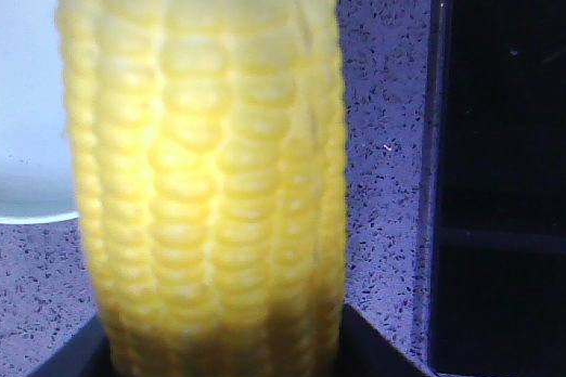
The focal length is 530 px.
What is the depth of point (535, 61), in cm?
24.5
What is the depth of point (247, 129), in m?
0.070
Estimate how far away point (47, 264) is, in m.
0.247
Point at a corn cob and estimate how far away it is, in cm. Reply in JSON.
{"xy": [205, 87], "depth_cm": 6.8}
